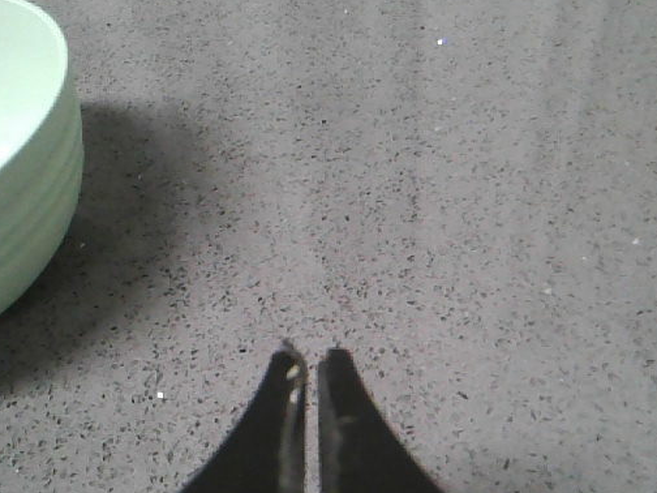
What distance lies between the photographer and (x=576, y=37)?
39.5 cm

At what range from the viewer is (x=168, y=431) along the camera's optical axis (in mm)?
244

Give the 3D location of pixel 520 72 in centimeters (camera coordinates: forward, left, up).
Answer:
(37.7, -11.3, 10.2)

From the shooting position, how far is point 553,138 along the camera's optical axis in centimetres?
33.5

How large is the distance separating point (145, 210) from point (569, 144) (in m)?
0.22

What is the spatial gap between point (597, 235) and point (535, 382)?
0.273 ft

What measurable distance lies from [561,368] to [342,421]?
184 millimetres

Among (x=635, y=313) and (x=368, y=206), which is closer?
(x=635, y=313)

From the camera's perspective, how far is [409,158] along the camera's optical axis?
1.097 ft

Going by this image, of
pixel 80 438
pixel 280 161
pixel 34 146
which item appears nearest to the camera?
pixel 34 146

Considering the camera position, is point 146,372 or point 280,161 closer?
point 146,372

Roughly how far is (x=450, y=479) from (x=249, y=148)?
0.20 metres

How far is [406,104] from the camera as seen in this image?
1.199 feet

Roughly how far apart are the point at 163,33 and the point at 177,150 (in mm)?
135

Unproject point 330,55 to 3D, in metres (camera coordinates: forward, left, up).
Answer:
(0.406, -0.001, 0.123)

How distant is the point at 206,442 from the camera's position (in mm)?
240

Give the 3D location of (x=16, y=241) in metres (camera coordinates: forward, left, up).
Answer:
(0.227, 0.112, 0.002)

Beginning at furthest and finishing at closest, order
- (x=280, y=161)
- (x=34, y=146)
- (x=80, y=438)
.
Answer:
(x=280, y=161), (x=80, y=438), (x=34, y=146)

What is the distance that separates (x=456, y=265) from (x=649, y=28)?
0.743 ft

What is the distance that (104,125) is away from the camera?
0.38m

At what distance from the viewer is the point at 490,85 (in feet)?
1.22

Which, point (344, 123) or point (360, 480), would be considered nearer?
point (360, 480)

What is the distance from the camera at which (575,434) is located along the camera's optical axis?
0.23 metres
